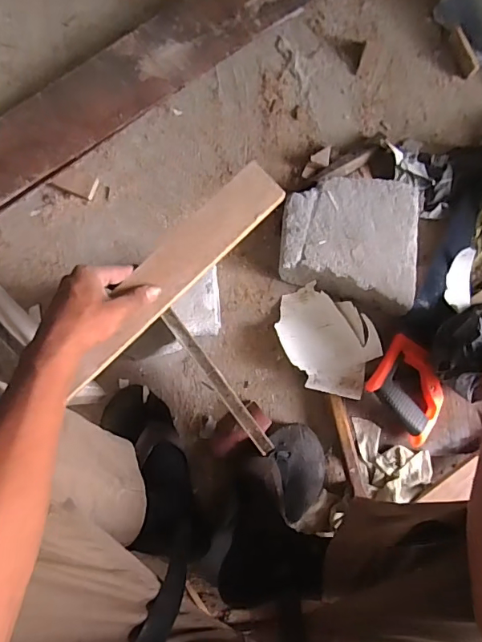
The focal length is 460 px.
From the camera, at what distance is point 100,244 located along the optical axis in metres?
0.768

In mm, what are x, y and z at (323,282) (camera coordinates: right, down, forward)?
(130, -56, 744)

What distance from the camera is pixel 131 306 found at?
18.97 inches

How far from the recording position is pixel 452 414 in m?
0.704

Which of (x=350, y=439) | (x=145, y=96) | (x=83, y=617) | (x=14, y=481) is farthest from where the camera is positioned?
(x=145, y=96)

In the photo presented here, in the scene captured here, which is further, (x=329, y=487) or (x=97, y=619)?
(x=329, y=487)

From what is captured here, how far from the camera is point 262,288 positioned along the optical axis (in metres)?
0.755

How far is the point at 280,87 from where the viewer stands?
818 millimetres

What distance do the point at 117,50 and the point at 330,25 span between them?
35.3 cm

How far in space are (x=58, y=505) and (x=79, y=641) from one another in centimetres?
11.9

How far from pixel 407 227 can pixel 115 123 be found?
18.63 inches

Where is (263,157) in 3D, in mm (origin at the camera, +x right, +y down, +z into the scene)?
(36, -261, 796)

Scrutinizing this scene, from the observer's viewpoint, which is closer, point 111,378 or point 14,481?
point 14,481

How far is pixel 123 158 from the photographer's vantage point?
0.793 m

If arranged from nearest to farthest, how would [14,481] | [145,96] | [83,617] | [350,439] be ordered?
[14,481], [83,617], [350,439], [145,96]

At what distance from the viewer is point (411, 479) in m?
0.675

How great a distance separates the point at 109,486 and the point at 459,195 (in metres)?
0.669

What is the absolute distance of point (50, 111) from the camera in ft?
2.418

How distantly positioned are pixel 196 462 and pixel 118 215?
16.41 inches

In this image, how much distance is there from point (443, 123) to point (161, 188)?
476mm

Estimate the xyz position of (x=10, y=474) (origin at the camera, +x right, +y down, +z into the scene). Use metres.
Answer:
(-0.162, 0.109, 0.313)

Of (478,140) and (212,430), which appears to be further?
(478,140)

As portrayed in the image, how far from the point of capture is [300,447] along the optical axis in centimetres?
69.2
